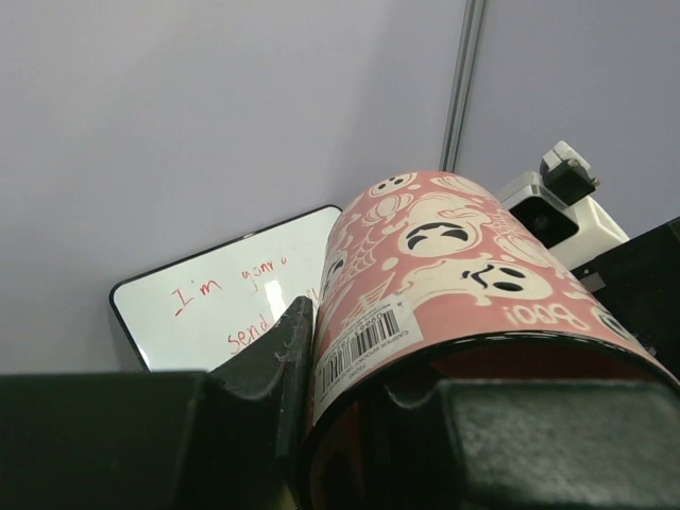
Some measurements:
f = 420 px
distance from camera to the spot at column 275, row 266:
67.1 centimeters
shallower of the spot at column 500, row 118 and the spot at column 572, row 215:
the spot at column 572, row 215
distant one of the spot at column 443, row 296, the spot at column 478, row 175:
the spot at column 478, row 175
spatial distance the spot at column 260, row 19 to the spot at column 572, row 215:
46.8 centimeters
more remote of the spot at column 390, row 370 and the spot at column 260, row 19:
the spot at column 260, row 19
